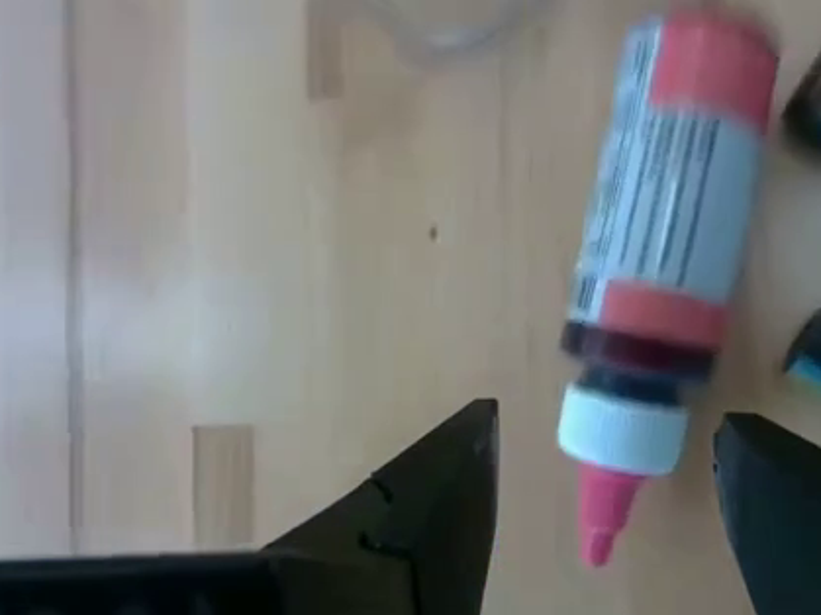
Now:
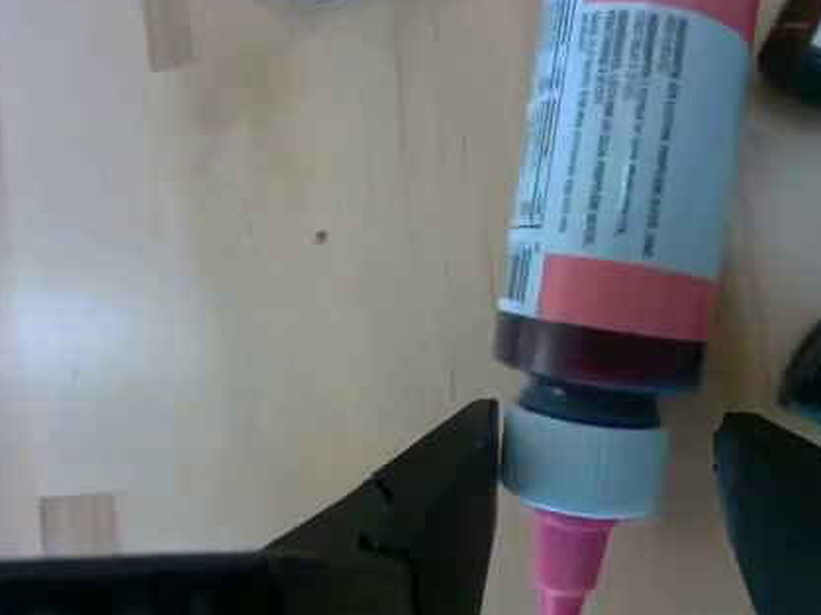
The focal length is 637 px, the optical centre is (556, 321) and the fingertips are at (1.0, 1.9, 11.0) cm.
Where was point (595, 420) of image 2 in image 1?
[633, 397]
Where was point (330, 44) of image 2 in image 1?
[452, 83]
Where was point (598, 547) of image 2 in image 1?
[629, 496]
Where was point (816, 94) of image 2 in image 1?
out of view
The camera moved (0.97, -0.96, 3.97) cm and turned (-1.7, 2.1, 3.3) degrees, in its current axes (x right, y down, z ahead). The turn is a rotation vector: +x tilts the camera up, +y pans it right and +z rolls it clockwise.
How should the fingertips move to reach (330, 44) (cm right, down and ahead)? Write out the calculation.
Same point in image 1: (452, 83)
Lens distortion: small
Corrected for the turn = (452, 83) rotated by (1.7, -2.1, -3.3) degrees = (412, 67)
Shift in x = 412 - 330 = 82 px
Pixels from centre = 412 - 556 = -144 px
Depth = (focal length · move right - pixels from centre · move ahead) / shift = (637 · 0.97 - (-144) · 3.97) / 82 = (617.89 - (-571.68)) / 82 = 1189.57 / 82 = 14.5 cm
Right of the camera = (x - centre x) · depth / focal length = (330 - 556) · 14.5 / 637 = -5.1 cm
Down from the camera = (y - centre y) · depth / focal length = (44 - 321) · 14.5 / 637 = -6.3 cm
Offset = (right, down, depth) - fingertips = (-5.1, -6.3, 14.5) - (1.0, 1.9, 11.0) = (-6.1, -8.2, 3.5) cm
Would the fingertips close on that exact spot? no
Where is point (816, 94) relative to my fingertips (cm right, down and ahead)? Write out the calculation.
Same point in image 1: out of view, so can't triangulate
Estimated depth ≈ 11.2 cm
Right of the camera = (x - centre x) · depth / focal length = (816 - 556) · 11.2 / 637 = 4.6 cm
Down from the camera = (y - centre y) · depth / focal length = (94 - 321) · 11.2 / 637 = -4.0 cm
Offset = (right, down, depth) - fingertips = (4.6, -4.0, 11.2) - (1.0, 1.9, 11.0) = (3.6, -5.9, 0.2) cm
Would the fingertips close on that exact spot? no
